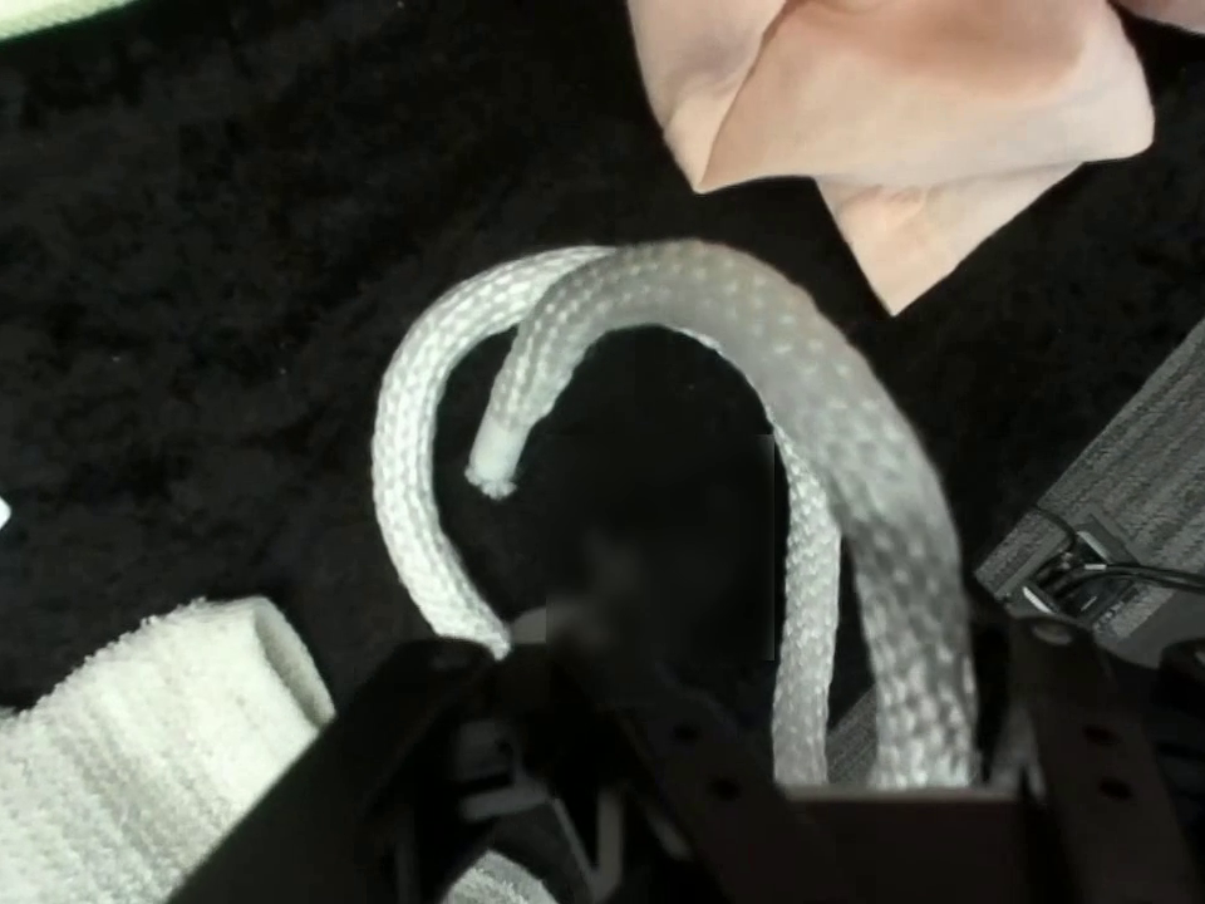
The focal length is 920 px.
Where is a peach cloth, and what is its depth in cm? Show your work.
Location: (926, 102)
Edge pixels: (675, 156), (1126, 156)
Size in pixels = 1126 - 675 = 451 px
Actual size ≈ 9.5 cm
Depth = focal length × actual size / size in pixels = 920 × 9.5 / 451 = 19.4 cm
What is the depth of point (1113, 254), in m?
0.226
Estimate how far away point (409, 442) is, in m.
0.217
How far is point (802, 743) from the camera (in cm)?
23.2
